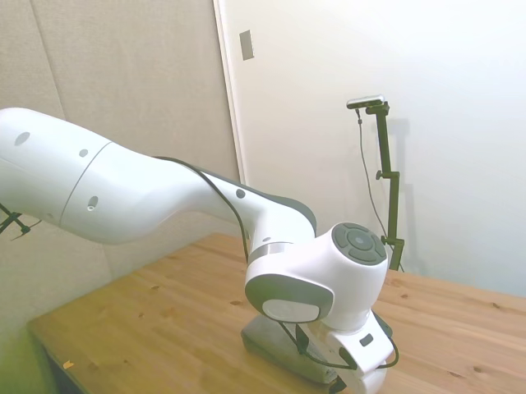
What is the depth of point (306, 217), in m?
0.473
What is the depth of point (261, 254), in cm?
40.9
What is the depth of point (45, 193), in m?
0.308
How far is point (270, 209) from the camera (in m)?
0.466
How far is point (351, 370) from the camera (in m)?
0.468
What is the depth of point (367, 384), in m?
0.433
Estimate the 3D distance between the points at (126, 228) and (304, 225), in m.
0.233
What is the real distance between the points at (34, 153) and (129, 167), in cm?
8.3
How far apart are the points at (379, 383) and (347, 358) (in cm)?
6.2
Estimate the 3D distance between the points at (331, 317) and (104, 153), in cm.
33.8
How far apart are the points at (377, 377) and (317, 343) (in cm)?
11.1
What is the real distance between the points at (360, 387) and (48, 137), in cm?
50.1
